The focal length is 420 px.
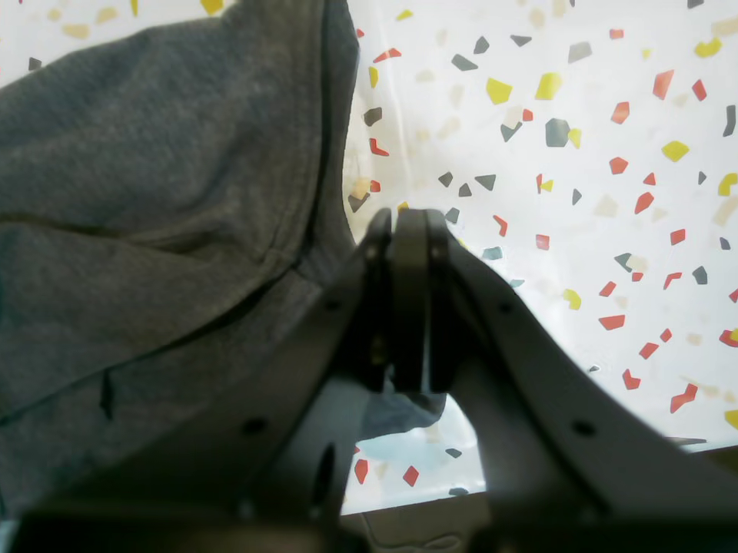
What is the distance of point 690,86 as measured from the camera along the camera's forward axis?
0.631 feet

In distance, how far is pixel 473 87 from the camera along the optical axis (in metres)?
0.201

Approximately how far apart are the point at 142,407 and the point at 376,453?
0.121 metres

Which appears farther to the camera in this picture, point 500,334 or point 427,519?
point 427,519

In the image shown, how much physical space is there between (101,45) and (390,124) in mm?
131

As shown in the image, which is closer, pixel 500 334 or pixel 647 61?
pixel 500 334

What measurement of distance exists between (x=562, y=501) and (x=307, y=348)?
4.5 centimetres

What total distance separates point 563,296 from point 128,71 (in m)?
0.233

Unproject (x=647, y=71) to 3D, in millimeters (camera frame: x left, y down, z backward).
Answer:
(-137, -101, -193)

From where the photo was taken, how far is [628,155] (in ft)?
0.656

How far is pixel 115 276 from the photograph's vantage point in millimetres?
209

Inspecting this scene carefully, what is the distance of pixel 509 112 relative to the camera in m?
0.201

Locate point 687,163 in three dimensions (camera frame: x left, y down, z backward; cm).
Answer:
(-16.3, -5.8, -19.8)

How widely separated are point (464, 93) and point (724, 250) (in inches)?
6.34

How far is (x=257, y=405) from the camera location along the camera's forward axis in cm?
6.3

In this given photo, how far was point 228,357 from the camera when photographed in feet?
0.715

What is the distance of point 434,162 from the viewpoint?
0.682ft

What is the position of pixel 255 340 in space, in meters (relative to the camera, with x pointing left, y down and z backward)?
(0.055, 0.032, -0.216)

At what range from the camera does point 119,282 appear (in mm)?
209

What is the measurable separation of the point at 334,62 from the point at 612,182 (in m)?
0.149
